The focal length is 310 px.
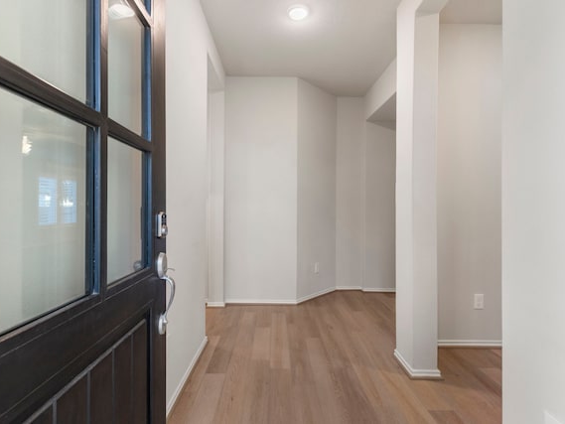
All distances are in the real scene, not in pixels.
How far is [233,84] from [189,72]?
1.75 meters

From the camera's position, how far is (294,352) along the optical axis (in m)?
2.49

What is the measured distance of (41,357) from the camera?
18.3 inches

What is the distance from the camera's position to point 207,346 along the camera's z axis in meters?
2.58

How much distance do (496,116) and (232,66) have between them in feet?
8.57

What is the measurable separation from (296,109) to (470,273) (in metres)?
2.49

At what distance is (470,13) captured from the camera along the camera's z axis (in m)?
2.53

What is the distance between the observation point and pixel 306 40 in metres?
2.96

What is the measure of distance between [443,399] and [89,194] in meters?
2.20

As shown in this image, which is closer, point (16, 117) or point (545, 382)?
point (16, 117)

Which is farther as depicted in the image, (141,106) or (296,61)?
(296,61)

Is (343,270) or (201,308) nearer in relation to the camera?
(201,308)

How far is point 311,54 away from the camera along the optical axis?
3.24m

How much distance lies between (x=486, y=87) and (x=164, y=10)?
105 inches

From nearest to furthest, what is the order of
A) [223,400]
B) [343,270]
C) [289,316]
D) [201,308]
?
1. [223,400]
2. [201,308]
3. [289,316]
4. [343,270]

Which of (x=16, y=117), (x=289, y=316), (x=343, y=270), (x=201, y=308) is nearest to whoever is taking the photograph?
(x=16, y=117)

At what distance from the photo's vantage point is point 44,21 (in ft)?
1.82

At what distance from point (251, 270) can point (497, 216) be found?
2.51m

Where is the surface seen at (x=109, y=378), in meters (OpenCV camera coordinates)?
(-0.38, 0.37, 0.68)

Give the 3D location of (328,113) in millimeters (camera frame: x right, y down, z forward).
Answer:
(624, -1356, 4343)

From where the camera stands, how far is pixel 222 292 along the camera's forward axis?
3.64 meters

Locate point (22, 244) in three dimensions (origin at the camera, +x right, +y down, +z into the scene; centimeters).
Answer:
(-44, 6, 51)

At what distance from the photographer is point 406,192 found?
7.39ft
